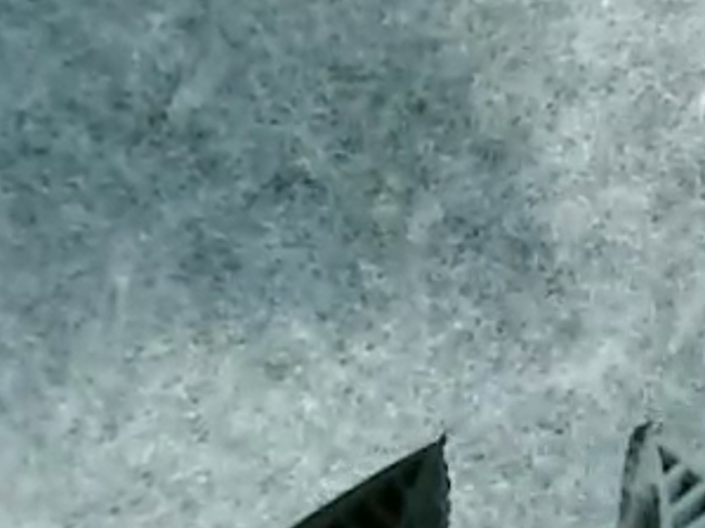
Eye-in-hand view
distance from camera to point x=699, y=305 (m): 0.18
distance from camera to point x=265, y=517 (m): 0.18
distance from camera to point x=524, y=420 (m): 0.18
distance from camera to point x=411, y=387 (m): 0.19
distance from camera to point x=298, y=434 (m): 0.19
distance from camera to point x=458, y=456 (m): 0.18
